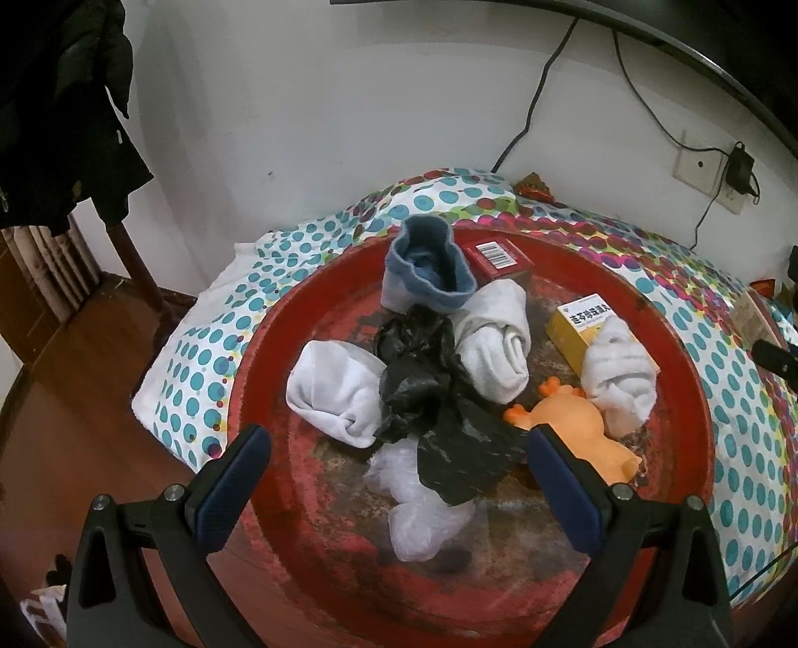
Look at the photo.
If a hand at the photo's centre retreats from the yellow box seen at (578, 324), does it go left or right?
Left
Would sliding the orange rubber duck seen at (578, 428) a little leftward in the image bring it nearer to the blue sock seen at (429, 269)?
Yes
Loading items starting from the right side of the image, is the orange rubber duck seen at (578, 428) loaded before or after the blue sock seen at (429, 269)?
Before
